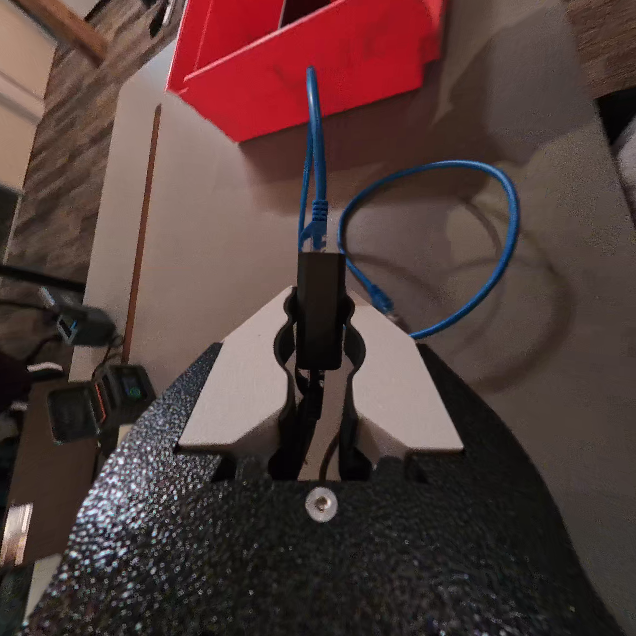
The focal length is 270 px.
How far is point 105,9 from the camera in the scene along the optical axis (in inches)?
111.13

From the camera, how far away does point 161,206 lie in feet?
1.52

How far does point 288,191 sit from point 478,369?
289mm

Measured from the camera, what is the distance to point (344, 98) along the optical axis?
0.30 m

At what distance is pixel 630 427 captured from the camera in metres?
0.17

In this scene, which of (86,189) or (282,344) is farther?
(86,189)

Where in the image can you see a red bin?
[303,66]

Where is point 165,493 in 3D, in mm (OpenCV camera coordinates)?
(-31, 35, 54)

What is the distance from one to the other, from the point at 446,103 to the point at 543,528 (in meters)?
0.34

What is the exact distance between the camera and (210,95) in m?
0.31

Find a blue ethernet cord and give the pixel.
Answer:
(511, 196)

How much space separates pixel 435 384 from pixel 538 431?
176mm

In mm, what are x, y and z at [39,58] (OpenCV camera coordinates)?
(-3336, -3112, 3215)

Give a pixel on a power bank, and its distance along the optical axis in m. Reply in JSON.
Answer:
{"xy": [126, 392], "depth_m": 0.350}

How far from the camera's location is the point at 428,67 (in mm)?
283

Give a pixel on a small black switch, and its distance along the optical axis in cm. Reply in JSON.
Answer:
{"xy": [319, 309], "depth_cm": 11.4}

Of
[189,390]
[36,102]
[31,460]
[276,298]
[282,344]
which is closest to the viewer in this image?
[189,390]

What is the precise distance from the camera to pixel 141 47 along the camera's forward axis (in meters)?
2.24

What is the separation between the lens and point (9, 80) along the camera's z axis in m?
2.92

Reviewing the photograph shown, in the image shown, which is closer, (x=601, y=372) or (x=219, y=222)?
(x=601, y=372)

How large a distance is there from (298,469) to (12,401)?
89.65 inches
